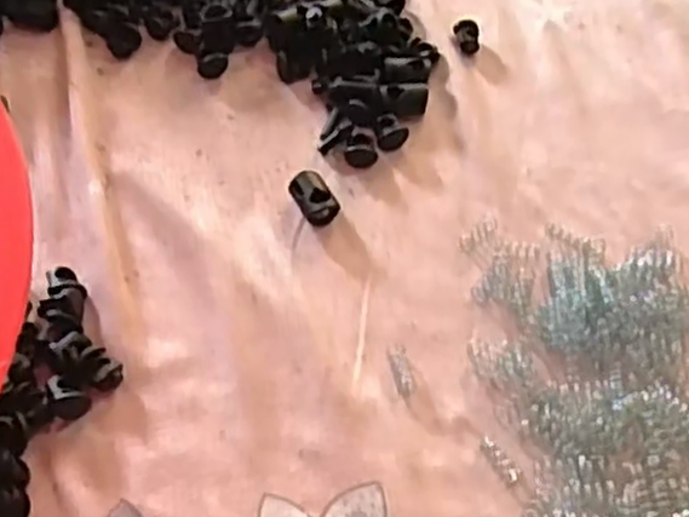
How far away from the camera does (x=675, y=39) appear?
1.295 ft

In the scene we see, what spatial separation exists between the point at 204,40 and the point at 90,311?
13.8 cm

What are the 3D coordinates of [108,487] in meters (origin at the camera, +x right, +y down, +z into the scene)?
(-0.071, 0.069, 0.253)

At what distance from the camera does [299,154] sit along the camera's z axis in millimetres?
338

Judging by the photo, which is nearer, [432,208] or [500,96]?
[432,208]

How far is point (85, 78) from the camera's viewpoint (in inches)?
13.71

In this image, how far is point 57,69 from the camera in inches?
14.07

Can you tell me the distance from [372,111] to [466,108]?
42 millimetres

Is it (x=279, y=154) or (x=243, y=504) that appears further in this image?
(x=279, y=154)

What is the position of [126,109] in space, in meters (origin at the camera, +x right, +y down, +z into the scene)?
(-0.089, -0.061, 0.344)

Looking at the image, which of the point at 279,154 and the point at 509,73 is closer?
the point at 279,154

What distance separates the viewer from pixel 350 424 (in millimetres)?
268

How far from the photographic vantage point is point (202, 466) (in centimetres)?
26.0

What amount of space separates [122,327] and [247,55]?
0.474 feet

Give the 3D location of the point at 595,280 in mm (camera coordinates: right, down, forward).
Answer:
(88, 8, 302)

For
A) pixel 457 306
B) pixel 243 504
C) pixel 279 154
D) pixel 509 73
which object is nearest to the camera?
pixel 243 504

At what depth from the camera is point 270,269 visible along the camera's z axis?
30.1cm

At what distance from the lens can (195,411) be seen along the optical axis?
0.270m

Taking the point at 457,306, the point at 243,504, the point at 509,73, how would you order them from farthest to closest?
the point at 509,73
the point at 457,306
the point at 243,504

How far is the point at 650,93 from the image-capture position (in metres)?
0.370

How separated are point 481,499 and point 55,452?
13.1 cm

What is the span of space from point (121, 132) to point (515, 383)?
0.588 ft

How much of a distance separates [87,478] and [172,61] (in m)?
0.187
